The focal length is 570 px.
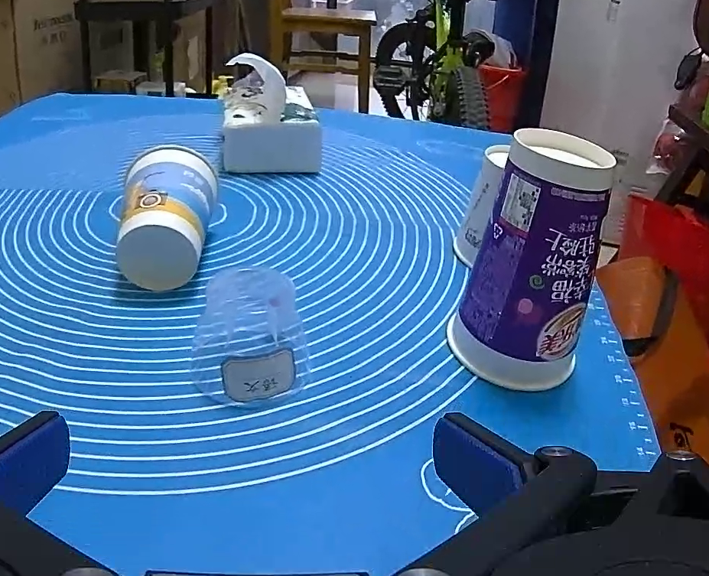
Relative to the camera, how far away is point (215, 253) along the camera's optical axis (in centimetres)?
38.9

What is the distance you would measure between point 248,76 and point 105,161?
0.614ft

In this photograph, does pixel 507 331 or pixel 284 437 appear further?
pixel 507 331

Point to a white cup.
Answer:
(480, 202)

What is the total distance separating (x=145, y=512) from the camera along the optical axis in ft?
0.687

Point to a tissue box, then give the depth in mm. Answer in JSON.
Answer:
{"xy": [271, 136], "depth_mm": 496}

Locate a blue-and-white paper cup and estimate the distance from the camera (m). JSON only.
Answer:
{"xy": [167, 217], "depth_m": 0.322}

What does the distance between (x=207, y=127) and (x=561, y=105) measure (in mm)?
1423

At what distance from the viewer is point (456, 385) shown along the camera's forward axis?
0.989ft

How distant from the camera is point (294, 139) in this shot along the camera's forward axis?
502 millimetres

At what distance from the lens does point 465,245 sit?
411mm

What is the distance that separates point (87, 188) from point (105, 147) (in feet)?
0.370

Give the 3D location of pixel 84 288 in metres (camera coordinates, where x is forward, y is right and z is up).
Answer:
(0.337, -0.171, -0.001)

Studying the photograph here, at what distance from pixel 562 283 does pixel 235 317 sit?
161 millimetres

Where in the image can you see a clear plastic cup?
(252, 336)

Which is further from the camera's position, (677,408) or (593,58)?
(593,58)

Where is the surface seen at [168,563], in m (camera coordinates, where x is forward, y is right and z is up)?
(0.192, -0.067, -0.105)

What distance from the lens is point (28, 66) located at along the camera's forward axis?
0.855 meters

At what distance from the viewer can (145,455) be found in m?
0.235

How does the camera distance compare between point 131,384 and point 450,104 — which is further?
point 450,104

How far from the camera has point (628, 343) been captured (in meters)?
0.668

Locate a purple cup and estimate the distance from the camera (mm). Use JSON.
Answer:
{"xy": [537, 268], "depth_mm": 274}
